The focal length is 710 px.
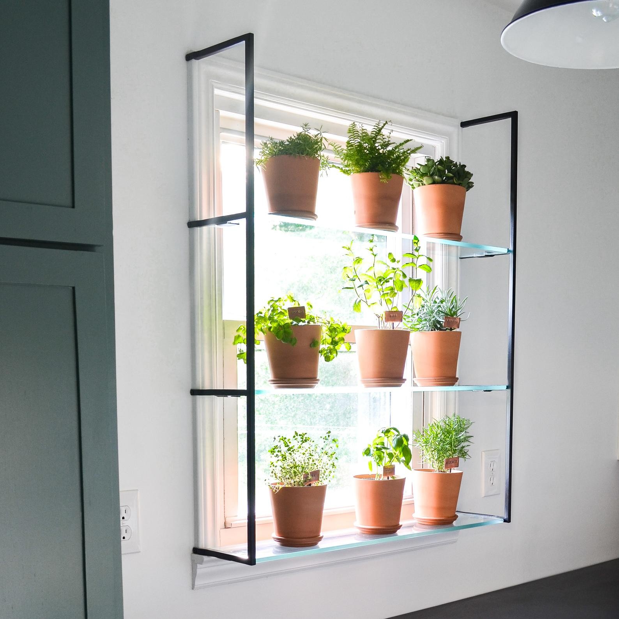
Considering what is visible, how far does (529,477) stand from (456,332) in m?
0.72

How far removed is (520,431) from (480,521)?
17.7 inches

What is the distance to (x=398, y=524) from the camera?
5.80ft

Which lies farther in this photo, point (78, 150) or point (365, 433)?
point (365, 433)

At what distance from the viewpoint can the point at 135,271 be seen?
4.98ft

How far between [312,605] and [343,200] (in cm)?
109

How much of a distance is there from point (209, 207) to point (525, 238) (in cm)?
119

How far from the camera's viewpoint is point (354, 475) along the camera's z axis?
6.01 feet

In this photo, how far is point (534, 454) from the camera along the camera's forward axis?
2.31 meters

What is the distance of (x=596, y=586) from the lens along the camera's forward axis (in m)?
2.24

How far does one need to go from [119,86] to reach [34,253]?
2.18 feet

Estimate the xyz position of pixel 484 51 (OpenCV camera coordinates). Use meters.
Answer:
(0.55, -0.82, 2.23)

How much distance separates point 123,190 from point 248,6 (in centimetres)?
57

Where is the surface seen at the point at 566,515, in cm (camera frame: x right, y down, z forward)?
(88, 70, 241)

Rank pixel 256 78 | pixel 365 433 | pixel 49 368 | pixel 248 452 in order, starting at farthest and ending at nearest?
pixel 365 433, pixel 256 78, pixel 248 452, pixel 49 368

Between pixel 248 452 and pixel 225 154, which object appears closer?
pixel 248 452

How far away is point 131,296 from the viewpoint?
151cm

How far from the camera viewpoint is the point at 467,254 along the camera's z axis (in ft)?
6.91

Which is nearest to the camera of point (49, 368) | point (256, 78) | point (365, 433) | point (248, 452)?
point (49, 368)

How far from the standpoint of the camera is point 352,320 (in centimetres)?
204

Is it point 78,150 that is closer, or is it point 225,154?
point 78,150

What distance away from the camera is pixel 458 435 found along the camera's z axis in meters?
1.92

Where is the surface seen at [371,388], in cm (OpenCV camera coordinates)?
(15, 20, 175)
